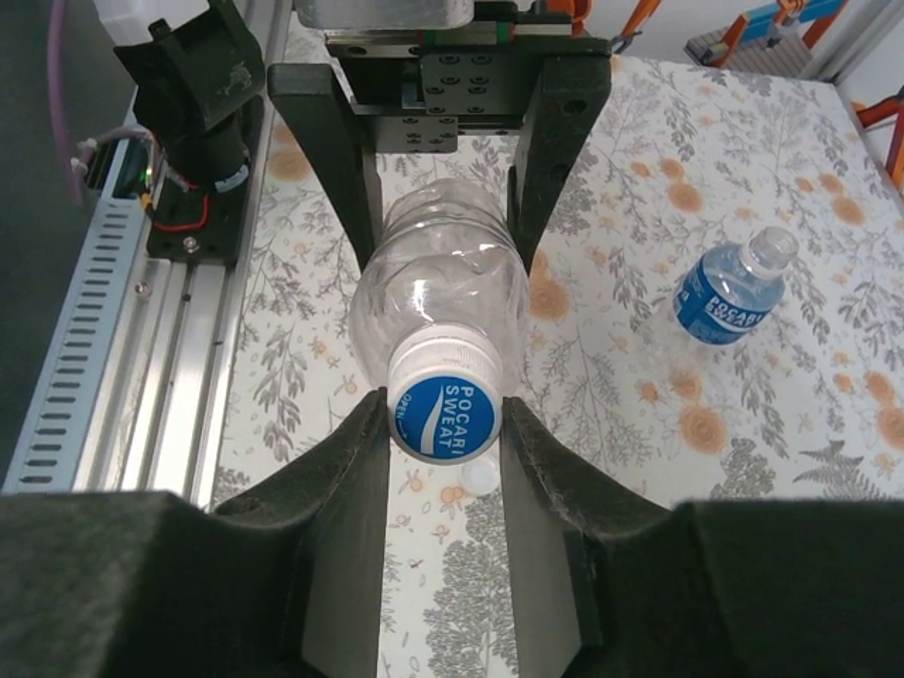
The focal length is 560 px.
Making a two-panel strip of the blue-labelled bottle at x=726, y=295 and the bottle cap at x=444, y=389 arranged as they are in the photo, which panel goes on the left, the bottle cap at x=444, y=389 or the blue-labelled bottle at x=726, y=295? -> the bottle cap
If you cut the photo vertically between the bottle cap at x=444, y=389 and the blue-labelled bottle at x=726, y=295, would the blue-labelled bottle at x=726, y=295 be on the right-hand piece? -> yes
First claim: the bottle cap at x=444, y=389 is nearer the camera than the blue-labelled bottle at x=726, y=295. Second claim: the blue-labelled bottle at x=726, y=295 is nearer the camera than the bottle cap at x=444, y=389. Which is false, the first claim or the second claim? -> the second claim
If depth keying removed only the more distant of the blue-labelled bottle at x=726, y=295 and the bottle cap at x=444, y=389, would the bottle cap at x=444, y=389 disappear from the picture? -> no
